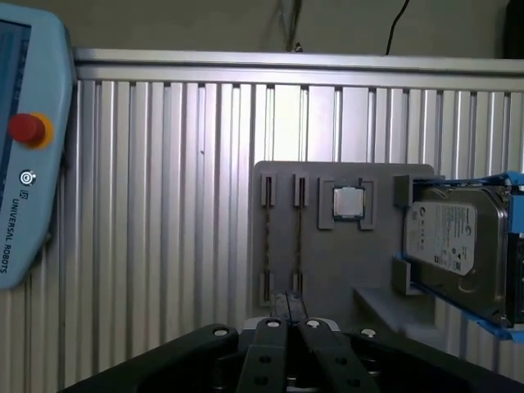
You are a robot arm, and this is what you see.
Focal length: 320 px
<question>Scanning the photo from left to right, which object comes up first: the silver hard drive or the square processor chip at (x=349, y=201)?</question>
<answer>the square processor chip</answer>
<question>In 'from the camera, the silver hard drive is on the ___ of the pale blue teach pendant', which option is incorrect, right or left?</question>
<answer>left</answer>
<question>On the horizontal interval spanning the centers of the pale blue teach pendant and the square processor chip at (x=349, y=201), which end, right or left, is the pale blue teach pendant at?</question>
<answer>left</answer>
